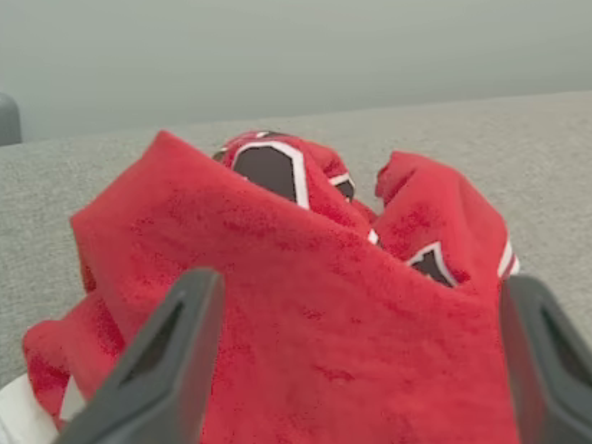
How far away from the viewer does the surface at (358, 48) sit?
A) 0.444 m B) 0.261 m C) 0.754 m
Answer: C
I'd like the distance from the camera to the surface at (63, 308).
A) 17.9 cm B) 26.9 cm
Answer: B
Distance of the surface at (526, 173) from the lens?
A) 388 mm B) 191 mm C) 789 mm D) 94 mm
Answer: A
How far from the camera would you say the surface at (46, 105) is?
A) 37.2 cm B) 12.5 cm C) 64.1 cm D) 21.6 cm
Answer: C
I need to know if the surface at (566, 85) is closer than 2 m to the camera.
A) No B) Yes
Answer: B
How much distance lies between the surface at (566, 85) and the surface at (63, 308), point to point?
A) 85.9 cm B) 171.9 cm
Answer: A
